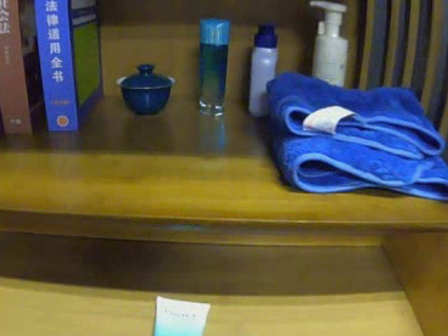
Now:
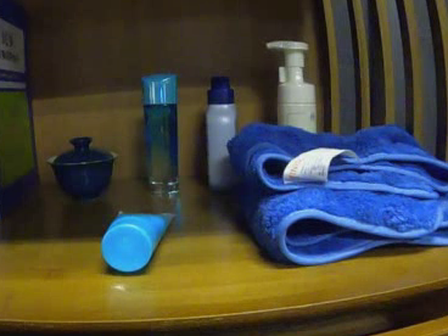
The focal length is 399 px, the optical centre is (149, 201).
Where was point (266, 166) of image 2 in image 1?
[291, 115]
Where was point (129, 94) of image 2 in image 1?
[188, 27]
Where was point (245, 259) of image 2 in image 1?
[268, 181]
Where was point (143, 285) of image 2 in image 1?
[205, 189]
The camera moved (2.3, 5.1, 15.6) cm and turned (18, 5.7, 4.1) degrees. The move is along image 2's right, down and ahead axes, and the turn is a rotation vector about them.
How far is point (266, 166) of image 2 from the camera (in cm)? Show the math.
Same point in image 1: (291, 115)
Lens distortion: too large to triangulate
Depth by eye ≈ 26.1 cm
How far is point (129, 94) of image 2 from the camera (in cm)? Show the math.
Same point in image 1: (188, 27)
Lens distortion: too large to triangulate
Depth by eye ≈ 50.0 cm
